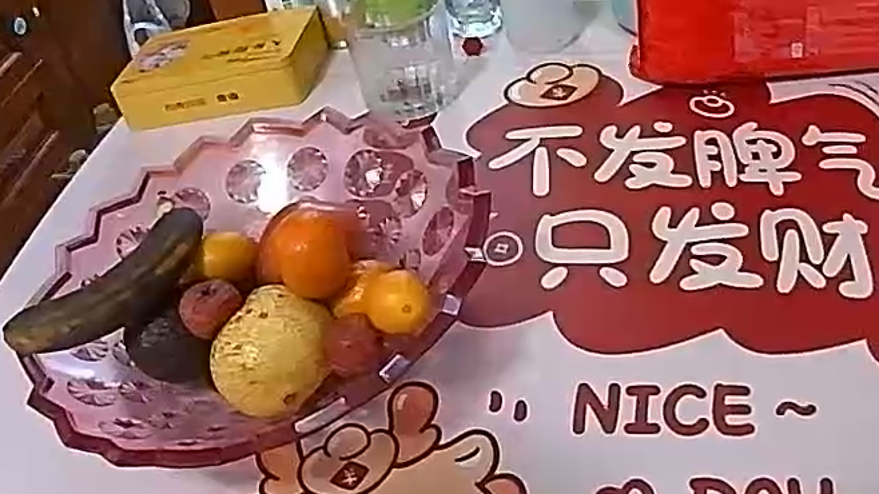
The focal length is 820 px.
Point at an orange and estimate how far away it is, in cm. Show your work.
Location: (309, 242)
Endpoints: (304, 208), (304, 298)
Apparent span = 298 - 208 = 90 px
True span ≈ 4.6 cm
Depth = focal length * true span / apparent span = 820 * 4.6 / 90 = 41.9 cm
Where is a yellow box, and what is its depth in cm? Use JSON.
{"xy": [257, 60], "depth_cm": 63.8}
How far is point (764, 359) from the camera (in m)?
0.42
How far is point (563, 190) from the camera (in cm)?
53.1
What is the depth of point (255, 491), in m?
0.41
